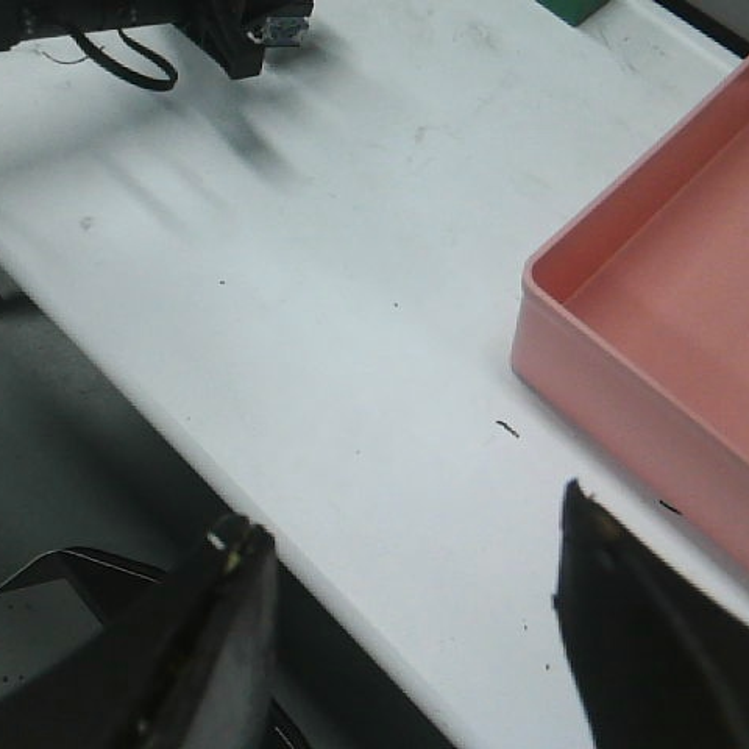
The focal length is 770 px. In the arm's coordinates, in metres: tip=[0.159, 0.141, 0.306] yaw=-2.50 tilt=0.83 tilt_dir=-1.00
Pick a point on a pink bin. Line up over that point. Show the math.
Pink bin: at (709, 323)
Where the gripper would land: (377, 697)
Gap right in the image ≈ 0.204 m
Gap up in the image ≈ 0.205 m
Image right, in the arm's axes = (cos(yaw), sin(yaw)) = (cos(-2.50), sin(-2.50)) = (-0.801, -0.598)
Image up, in the arm's axes = (-sin(yaw), cos(yaw)) = (0.598, -0.801)
Move = gap right × image right + gap up × image up = 0.204 × (-0.801, -0.598) + 0.205 × (0.598, -0.801) = (-0.041, -0.286) m
Target = tip + move = (0.159, 0.141) + (-0.041, -0.286) = (0.118, -0.145) m
Distance to move = √((-0.041)² + (-0.286)²) = 0.289 m
Lined up to begin with (within 0.02 m)? 0.289 ≥ 0.02, so no
